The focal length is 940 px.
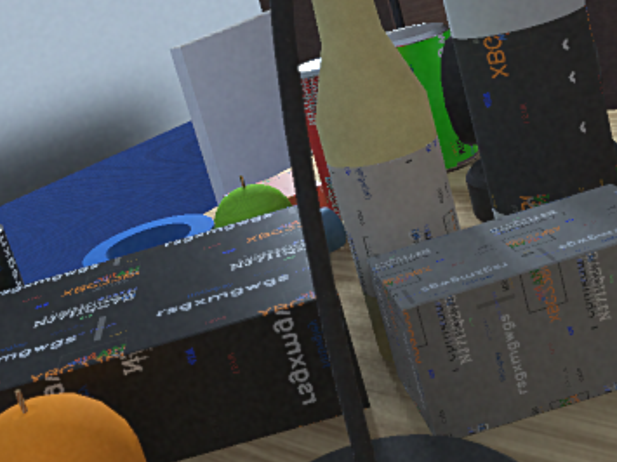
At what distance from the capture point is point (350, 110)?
47.4 cm

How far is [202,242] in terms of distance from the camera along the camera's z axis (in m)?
0.602

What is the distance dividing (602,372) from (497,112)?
0.169m

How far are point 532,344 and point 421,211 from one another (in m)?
0.091

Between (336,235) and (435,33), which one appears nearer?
(336,235)

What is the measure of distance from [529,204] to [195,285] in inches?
7.86

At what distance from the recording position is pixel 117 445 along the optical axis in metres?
0.399

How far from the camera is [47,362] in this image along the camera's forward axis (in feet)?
1.576

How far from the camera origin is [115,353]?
468 mm

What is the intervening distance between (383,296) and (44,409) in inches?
6.70

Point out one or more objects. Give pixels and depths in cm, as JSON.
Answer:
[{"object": "box", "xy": [543, 310], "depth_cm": 43.1}]

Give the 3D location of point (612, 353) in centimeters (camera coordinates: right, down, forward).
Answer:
(13.6, 5.5, 44.2)

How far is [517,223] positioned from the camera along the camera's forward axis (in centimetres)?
47.9

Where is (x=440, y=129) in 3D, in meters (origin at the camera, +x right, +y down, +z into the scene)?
(0.111, -0.086, 0.805)

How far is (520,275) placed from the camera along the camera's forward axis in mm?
424

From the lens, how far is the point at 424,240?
493 millimetres
